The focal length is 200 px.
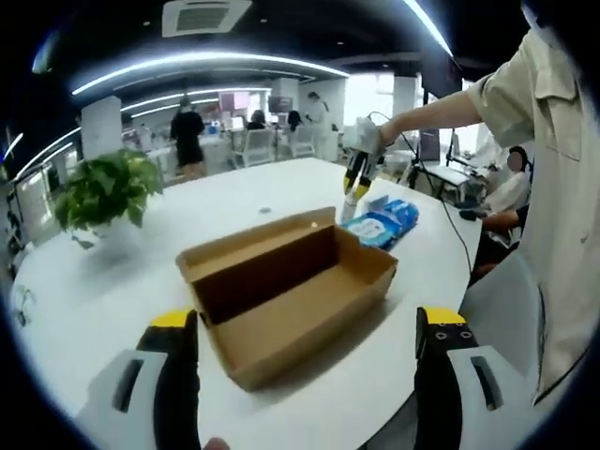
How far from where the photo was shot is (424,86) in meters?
0.618

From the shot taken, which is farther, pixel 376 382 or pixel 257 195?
pixel 257 195

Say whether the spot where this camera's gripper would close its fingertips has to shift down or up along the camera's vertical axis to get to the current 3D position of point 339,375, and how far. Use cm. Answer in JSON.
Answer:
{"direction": "down", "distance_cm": 16.0}

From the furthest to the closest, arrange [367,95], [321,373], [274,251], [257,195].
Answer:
[367,95], [257,195], [274,251], [321,373]

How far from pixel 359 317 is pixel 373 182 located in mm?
786

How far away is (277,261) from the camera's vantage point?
33.1cm

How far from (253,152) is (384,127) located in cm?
240.4

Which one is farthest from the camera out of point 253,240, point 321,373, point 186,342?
point 253,240

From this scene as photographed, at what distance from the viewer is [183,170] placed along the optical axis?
226.7 centimetres

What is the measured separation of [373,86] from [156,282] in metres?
5.940

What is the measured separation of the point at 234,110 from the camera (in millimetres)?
2830

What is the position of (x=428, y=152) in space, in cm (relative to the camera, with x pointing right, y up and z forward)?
(69.4, 40.5, 92.6)

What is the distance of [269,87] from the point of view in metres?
5.278

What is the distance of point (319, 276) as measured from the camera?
1.269ft

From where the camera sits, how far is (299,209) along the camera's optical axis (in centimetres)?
64.8

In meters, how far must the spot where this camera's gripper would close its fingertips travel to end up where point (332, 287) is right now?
0.251

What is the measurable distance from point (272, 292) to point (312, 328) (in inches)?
6.49

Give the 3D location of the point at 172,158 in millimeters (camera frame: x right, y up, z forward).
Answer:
(-2026, 961, 2344)

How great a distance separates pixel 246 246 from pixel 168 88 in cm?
619.7

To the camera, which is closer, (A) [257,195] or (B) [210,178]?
(A) [257,195]

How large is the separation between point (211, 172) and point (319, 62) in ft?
13.156

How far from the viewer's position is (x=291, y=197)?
73.1 cm

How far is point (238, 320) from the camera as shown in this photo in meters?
0.286

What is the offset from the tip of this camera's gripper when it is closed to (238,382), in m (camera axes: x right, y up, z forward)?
(-0.073, -0.124, 0.030)

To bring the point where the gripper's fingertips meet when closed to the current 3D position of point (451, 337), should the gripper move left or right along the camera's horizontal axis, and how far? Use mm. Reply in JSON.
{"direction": "right", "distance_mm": 71}

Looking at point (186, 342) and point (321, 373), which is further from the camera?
point (321, 373)

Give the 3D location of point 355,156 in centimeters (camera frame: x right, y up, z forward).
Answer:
(11.7, 16.3, 45.2)
